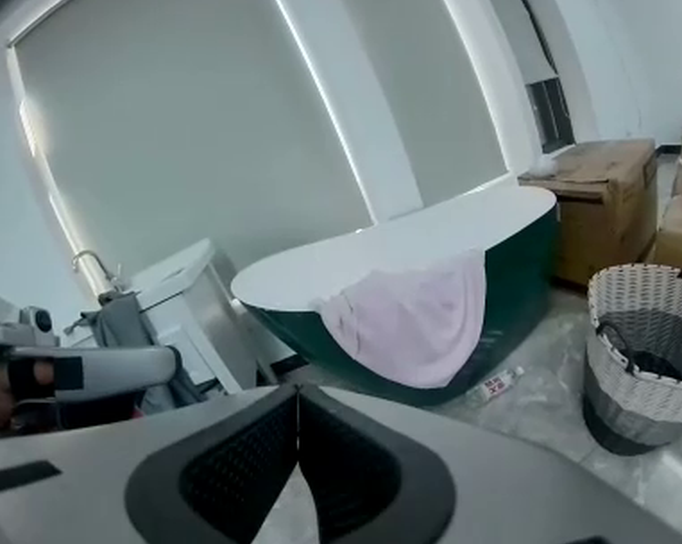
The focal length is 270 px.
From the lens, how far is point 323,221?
1389mm

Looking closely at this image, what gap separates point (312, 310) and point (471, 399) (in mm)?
703

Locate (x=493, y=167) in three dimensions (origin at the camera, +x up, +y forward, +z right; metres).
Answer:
(0.629, 1.523, 0.954)

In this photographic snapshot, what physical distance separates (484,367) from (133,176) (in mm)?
1735

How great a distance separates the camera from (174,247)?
1211 millimetres

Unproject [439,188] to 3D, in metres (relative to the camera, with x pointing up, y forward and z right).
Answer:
(0.461, 1.462, 0.561)

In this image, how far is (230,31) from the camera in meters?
0.979

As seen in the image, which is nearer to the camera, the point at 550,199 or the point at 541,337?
the point at 550,199

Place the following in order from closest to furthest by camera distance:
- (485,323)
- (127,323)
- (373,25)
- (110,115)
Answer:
(127,323), (485,323), (110,115), (373,25)

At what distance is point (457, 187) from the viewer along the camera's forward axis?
1.492m

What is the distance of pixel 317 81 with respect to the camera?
3.784 ft

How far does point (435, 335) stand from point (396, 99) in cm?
122.3

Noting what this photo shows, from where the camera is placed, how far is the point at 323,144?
1.280 metres

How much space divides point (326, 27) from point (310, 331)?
1.319 m

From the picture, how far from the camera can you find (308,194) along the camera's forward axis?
1.331 meters

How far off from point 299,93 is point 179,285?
1.079 m

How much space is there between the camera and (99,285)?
107.7cm

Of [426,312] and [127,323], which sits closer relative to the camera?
[426,312]

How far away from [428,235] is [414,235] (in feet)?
0.240

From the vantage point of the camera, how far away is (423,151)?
1.372 m

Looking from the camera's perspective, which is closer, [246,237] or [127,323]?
[127,323]

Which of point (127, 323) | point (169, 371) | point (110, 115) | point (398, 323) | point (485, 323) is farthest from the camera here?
point (110, 115)

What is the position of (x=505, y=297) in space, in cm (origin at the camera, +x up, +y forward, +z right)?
(-8.5, 80.4, 51.9)
